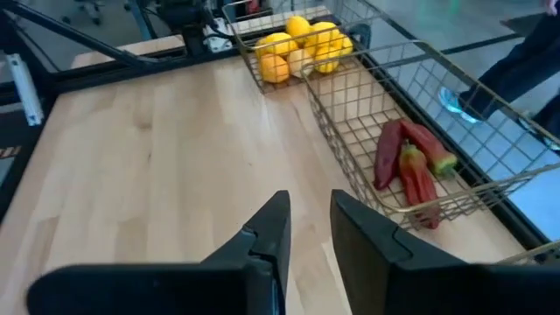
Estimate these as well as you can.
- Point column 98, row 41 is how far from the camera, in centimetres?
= 67.6
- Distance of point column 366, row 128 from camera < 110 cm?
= yes
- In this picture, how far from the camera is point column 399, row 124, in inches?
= 18.6
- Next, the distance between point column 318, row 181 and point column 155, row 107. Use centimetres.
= 39.9
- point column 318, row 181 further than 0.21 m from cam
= yes
